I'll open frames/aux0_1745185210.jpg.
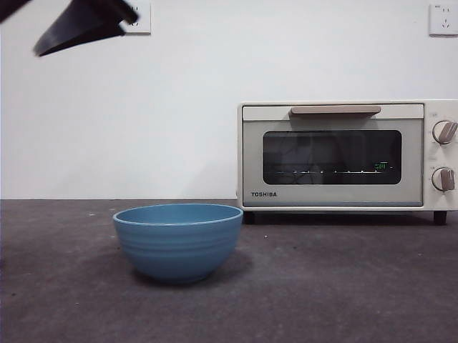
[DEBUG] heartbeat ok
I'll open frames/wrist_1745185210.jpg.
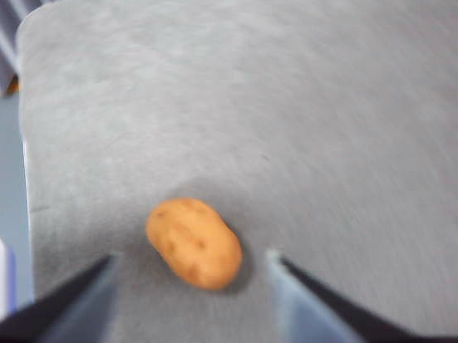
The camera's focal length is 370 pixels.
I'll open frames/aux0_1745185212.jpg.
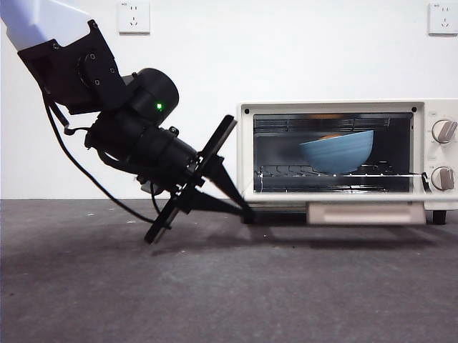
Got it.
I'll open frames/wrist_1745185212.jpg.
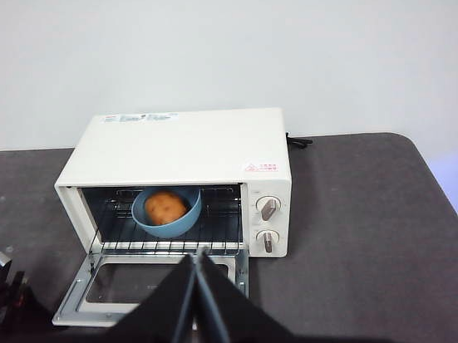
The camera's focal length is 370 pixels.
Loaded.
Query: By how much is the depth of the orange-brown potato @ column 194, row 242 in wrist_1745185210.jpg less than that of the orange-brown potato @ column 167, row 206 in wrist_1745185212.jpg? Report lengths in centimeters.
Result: 30.5 centimeters
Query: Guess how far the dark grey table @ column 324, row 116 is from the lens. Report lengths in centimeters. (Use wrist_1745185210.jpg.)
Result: roughly 40.8 centimeters
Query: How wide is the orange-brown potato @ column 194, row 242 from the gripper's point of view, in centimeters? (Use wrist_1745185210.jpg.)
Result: roughly 5.9 centimeters
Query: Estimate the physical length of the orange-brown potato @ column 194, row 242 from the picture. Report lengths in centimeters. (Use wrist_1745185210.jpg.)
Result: roughly 8.9 centimeters
